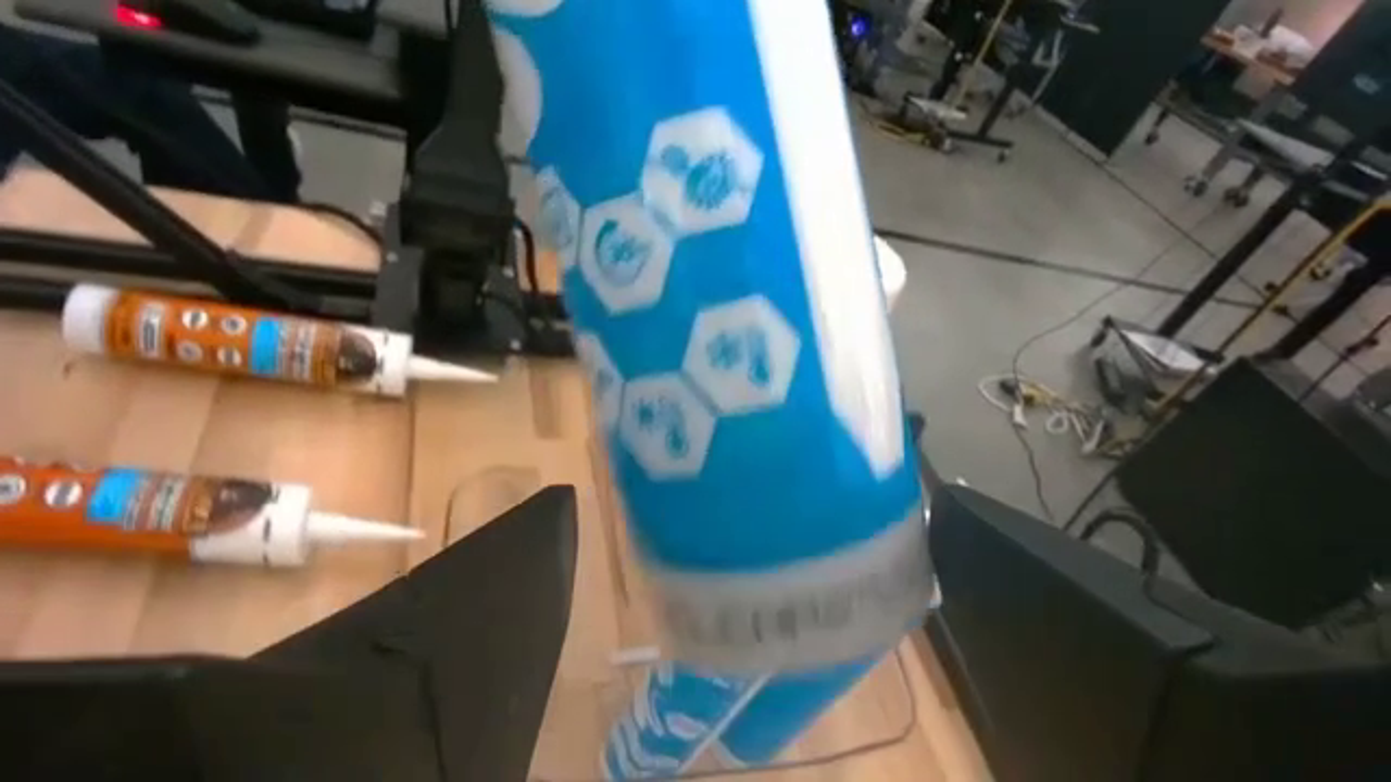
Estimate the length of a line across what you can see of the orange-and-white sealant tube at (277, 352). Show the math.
True size ≈ 4.6 cm
Opposite edges: (273, 378), (283, 316)
Size in pixels = √((283 - 273)² + (378 - 316)²) = 63 px
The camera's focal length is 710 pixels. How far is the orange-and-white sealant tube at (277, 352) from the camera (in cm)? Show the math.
Distance = focal length · true size / size in pixels = 710 · 4.6 / 63 = 51.8 cm
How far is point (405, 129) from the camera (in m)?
0.840
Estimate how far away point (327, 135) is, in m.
2.354
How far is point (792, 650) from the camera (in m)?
0.114
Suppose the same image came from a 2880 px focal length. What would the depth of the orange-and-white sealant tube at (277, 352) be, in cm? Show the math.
Distance = focal length · true size / size in pixels = 2880 · 4.6 / 63 = 210.3 cm
